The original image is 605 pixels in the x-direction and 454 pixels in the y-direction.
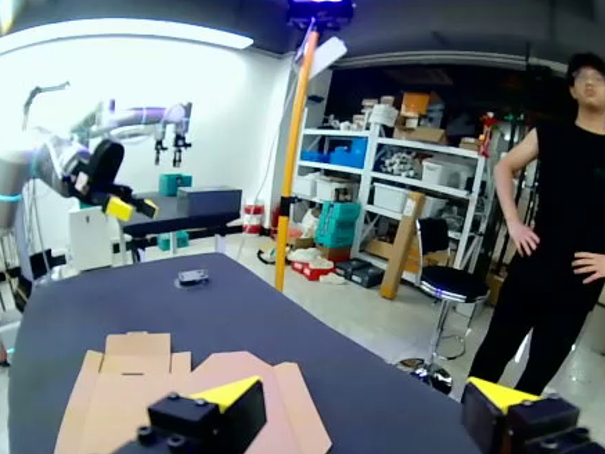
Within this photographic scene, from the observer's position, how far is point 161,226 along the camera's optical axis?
1.359 metres

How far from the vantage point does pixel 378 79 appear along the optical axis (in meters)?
3.311

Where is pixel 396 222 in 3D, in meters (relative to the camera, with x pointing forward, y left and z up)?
(3.084, -1.031, 0.065)

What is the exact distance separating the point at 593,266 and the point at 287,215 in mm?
1106

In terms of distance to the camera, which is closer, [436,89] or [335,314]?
[335,314]

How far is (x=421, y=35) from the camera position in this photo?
238.9cm

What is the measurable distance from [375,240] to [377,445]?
280.9 centimetres

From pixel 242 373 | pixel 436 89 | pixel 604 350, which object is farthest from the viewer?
pixel 436 89

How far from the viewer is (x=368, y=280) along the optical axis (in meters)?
2.614

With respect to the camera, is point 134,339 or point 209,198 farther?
point 209,198

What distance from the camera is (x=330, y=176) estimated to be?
138.39 inches

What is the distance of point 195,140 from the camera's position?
3.153 metres

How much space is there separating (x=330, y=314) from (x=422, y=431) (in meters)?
1.843

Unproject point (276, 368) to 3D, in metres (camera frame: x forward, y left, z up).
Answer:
(0.441, 0.051, -0.232)

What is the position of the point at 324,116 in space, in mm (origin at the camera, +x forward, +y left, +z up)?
(3921, -256, 1570)

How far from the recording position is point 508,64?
2.034 metres

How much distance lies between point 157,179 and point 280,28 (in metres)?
2.221

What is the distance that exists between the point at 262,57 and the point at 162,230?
2988 mm

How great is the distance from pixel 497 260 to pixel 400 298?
1.157 m

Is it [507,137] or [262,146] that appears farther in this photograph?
[262,146]

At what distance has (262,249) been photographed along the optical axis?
10.941 ft

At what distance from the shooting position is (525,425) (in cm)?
4.6

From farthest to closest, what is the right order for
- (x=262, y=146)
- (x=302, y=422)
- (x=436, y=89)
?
(x=262, y=146) → (x=436, y=89) → (x=302, y=422)
